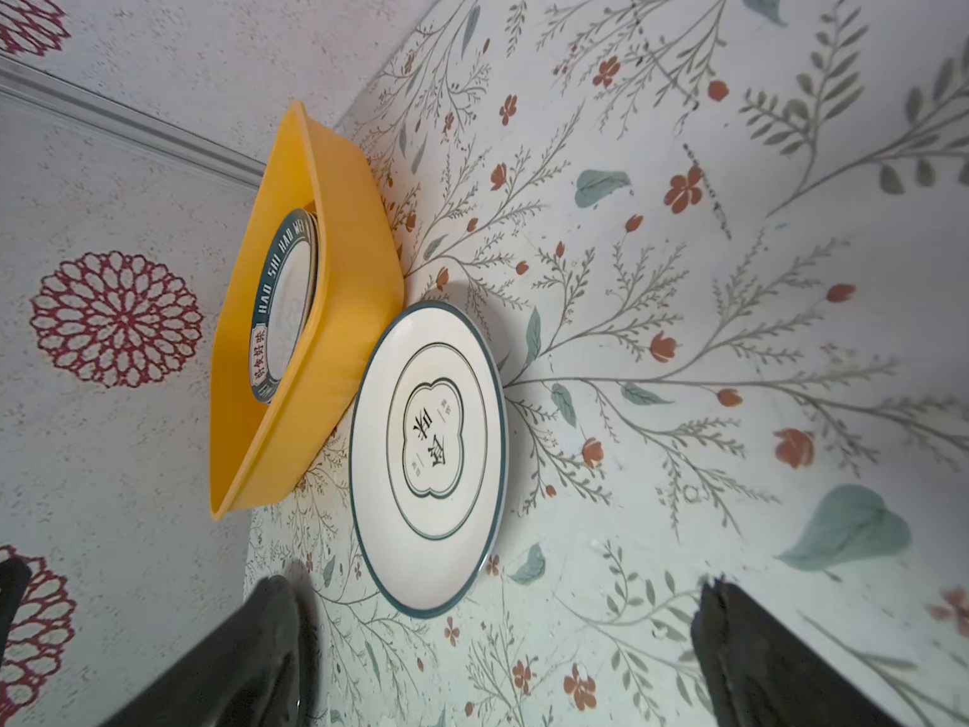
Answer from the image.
how much further does the gripper need to advance to be level with the yellow bin near (267, 441)
Answer:
22.7 cm
Would the gripper have to move left or right to meet the yellow bin near (267, 441)?
Answer:
left
